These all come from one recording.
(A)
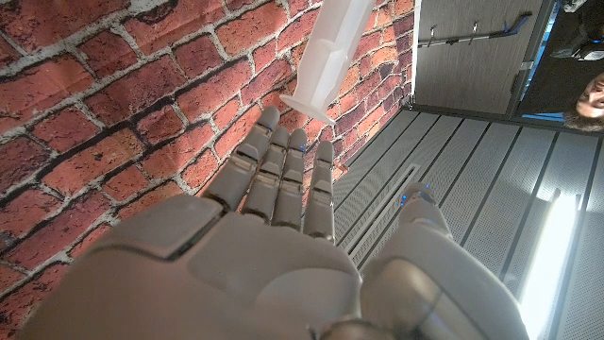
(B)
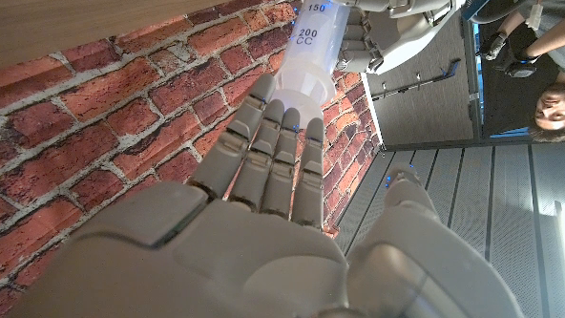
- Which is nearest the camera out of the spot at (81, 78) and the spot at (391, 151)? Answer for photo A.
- I'd say the spot at (81, 78).
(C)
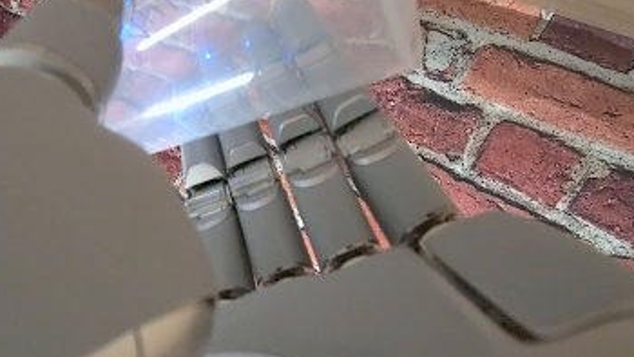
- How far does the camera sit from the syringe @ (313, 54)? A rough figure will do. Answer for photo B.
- Depth: 19 centimeters.
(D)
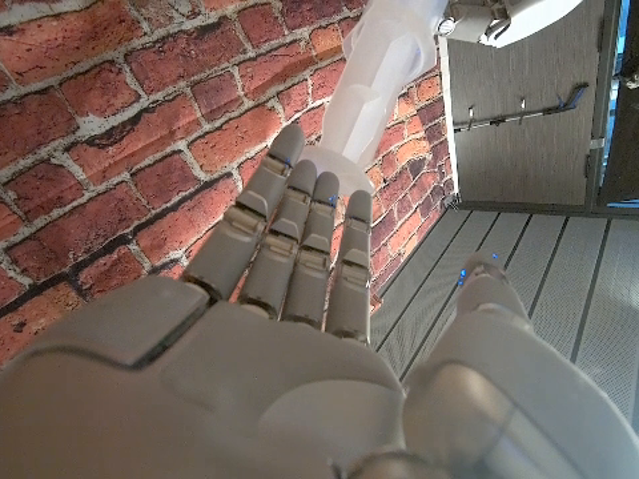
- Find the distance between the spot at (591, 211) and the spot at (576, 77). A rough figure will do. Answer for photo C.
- About 13 centimeters.
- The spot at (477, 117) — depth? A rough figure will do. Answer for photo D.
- It's roughly 200 centimeters from the lens.
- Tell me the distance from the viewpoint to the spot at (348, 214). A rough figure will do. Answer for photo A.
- Its depth is about 161 centimeters.
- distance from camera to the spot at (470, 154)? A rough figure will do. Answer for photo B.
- The camera is 175 centimeters from the spot at (470, 154).
